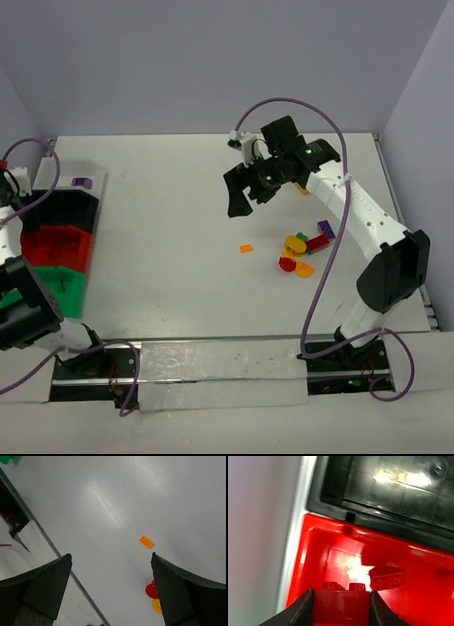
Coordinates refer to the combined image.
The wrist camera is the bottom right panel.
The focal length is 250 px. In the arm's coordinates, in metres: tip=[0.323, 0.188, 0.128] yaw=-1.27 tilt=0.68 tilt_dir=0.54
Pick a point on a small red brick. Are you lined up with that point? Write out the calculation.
Small red brick: at (340, 604)
Where the gripper would land, going straight down: (342, 594)
Offset right in the picture ≈ 0.003 m
Offset up in the picture ≈ -0.002 m
Picture right, in the arm's axes = (cos(yaw), sin(yaw)) = (cos(-1.27), sin(-1.27)) = (0.296, -0.955)
Picture up, in the arm's axes = (-sin(yaw), cos(yaw)) = (0.955, 0.296)
Move = offset right × picture right + offset up × picture up = 0.003 × (0.296, -0.955) + (-0.002) × (0.955, 0.296) = (-0.001, -0.003) m
New position = tip + move = (0.323, 0.188) + (-0.001, -0.003) = (0.322, 0.185) m
Distance to move = √((-0.001)² + (-0.003)²) = 0.003 m
Lined up (within 0.02 m)? 0.003 < 0.02, so yes
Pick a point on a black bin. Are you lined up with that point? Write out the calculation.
Black bin: at (417, 467)
Where the gripper would land, going straight down: (342, 594)
Offset right in the picture ≈ 0.044 m
Offset up in the picture ≈ 0.087 m
Picture right, in the arm's axes = (cos(yaw), sin(yaw)) = (cos(-1.27), sin(-1.27)) = (0.296, -0.955)
Picture up, in the arm's axes = (-sin(yaw), cos(yaw)) = (0.955, 0.296)
Move = offset right × picture right + offset up × picture up = 0.044 × (0.296, -0.955) + 0.087 × (0.955, 0.296) = (0.096, -0.016) m
New position = tip + move = (0.323, 0.188) + (0.096, -0.016) = (0.419, 0.172) m
Distance to move = √(0.096² + (-0.016)²) = 0.097 m
Lined up (within 0.02 m)? 0.097 ≥ 0.02, so no
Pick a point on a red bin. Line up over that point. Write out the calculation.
Red bin: at (436, 595)
Where the gripper would land, going straight down: (342, 594)
Offset right in the picture ≈ 0.071 m
Offset up in the picture ≈ -0.038 m
Picture right, in the arm's axes = (cos(yaw), sin(yaw)) = (cos(-1.27), sin(-1.27)) = (0.296, -0.955)
Picture up, in the arm's axes = (-sin(yaw), cos(yaw)) = (0.955, 0.296)
Move = offset right × picture right + offset up × picture up = 0.071 × (0.296, -0.955) + (-0.038) × (0.955, 0.296) = (-0.015, -0.079) m
New position = tip + move = (0.323, 0.188) + (-0.015, -0.079) = (0.308, 0.109) m
Distance to move = √((-0.015)² + (-0.079)²) = 0.080 m
Already lined up (within 0.02 m)? 0.080 ≥ 0.02, so no
